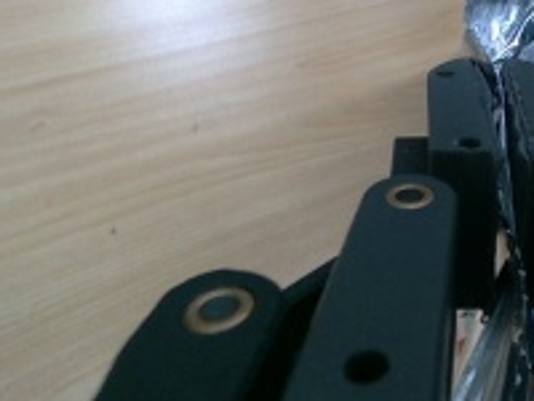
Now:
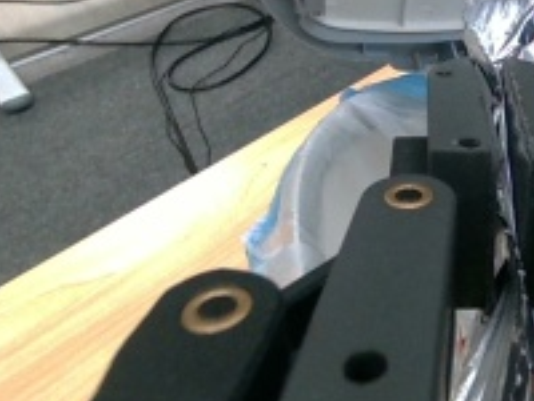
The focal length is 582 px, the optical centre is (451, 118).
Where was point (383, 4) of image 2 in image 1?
out of view
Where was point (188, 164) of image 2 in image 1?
hidden
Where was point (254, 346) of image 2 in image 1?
on the gripper
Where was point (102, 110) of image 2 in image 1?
out of view
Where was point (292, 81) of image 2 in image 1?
out of view
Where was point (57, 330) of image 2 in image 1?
out of view
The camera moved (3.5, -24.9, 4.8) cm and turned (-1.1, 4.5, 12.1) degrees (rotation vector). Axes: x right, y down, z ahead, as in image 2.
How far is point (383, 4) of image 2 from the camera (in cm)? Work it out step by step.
In image 1: out of view, so can't triangulate
Depth ≈ 25.3 cm
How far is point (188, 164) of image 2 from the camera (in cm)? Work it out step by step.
In image 1: hidden, so can't triangulate
Depth ≈ 134.9 cm
